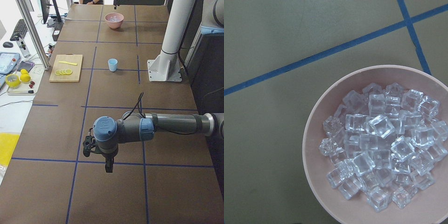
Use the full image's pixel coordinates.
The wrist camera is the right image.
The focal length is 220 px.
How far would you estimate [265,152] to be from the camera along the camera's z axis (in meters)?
0.37

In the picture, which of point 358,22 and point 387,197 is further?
point 358,22

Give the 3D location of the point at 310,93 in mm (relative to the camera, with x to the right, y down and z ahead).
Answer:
(-43, -31, 359)

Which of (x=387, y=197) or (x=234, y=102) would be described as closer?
(x=387, y=197)

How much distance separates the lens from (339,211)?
267mm

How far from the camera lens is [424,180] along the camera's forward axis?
291 millimetres

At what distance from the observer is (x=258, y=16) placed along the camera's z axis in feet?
1.22

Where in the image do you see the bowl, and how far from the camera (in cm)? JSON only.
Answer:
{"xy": [314, 154], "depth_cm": 28.3}

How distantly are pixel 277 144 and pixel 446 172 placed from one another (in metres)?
0.26

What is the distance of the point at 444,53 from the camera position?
0.33 m

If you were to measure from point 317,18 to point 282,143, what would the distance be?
0.707 ft

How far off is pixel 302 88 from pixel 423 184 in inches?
9.20

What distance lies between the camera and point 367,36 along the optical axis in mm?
349

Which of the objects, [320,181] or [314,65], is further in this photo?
[314,65]

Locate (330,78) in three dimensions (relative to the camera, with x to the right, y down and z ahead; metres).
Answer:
(-0.009, -0.055, 0.355)

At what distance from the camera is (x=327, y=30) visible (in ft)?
1.17

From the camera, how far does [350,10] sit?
0.35m

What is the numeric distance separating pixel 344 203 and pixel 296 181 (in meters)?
0.10

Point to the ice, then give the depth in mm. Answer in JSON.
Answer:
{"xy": [383, 149], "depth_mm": 286}
